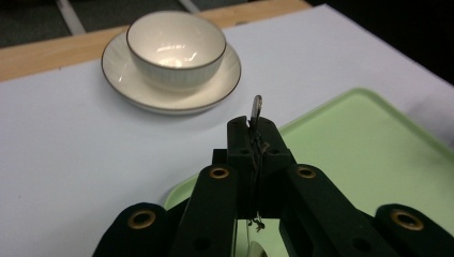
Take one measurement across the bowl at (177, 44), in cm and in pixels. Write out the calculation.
True span ≈ 11.0 cm
Opposite edges: (127, 37), (220, 63)
Span in pixels = √((220 − 127)² + (63 − 37)²) = 97 px
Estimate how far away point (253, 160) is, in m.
0.083
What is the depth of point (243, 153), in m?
0.087
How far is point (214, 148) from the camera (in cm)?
27.7
